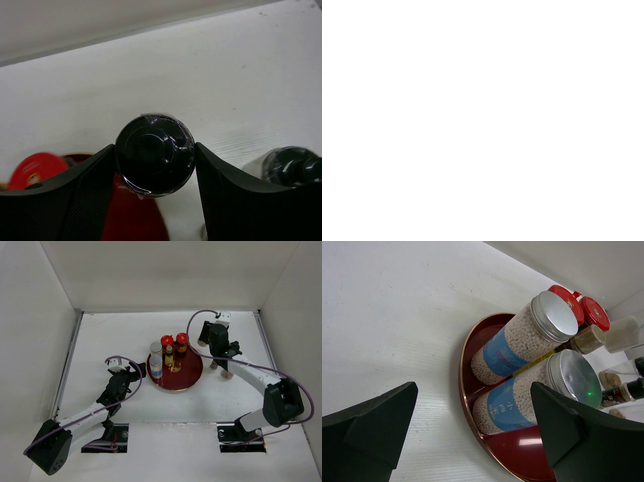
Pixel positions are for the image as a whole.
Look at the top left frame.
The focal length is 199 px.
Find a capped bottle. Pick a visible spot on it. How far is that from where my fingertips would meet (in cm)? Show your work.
Where the fingertips would meet: pixel (155, 148), depth ~ 14.9 cm
Capped bottle: pixel (154, 153), depth ~ 12.5 cm
Forward = object depth - fingertip depth = 12.5 - 14.9 = -2.4 cm
Right of the fingertips ~ 0.0 cm
Down from the fingertips ~ 0.0 cm
Distance = sqrt(forward**2 + right**2 + down**2) = sqrt((-2.4)**2 + 0.0**2 + 0.0**2) = 2.4 cm
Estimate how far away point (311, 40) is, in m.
0.377
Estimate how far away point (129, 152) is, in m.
0.128
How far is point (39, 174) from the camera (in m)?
0.202
